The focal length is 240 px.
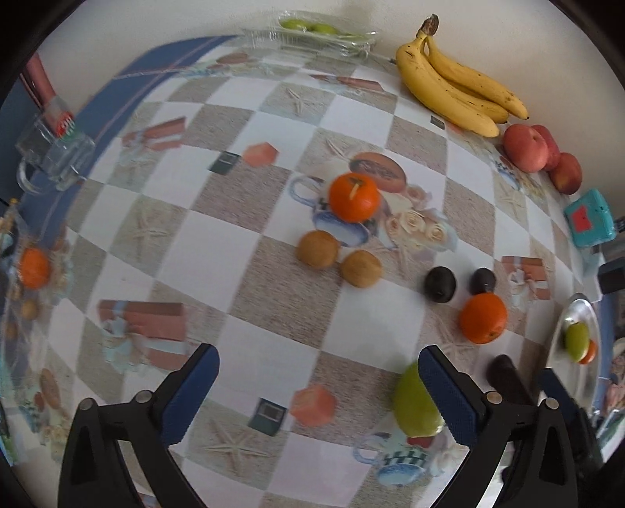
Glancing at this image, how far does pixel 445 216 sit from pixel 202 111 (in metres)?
0.265

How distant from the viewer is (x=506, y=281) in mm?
179

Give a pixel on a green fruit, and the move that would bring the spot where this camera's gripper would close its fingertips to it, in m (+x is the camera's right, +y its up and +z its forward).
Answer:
(412, 406), offset (0.058, -0.044, -0.010)

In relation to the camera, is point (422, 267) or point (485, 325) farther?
point (422, 267)

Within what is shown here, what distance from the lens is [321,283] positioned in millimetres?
164

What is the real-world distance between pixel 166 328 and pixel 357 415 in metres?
0.147

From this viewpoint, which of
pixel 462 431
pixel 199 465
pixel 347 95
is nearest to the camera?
pixel 462 431

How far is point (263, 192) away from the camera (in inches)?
6.95

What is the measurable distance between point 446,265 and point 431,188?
0.237 feet

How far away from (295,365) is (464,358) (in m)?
0.134

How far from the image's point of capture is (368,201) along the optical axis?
0.500ft

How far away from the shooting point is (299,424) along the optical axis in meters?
0.138

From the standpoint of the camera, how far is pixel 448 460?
0.135 metres

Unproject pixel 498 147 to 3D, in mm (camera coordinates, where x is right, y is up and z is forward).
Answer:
(258, 181, 231)

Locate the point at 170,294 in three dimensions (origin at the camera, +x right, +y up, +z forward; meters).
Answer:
(-0.106, -0.014, 0.151)

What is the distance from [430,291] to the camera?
156 mm

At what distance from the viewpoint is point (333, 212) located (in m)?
0.166
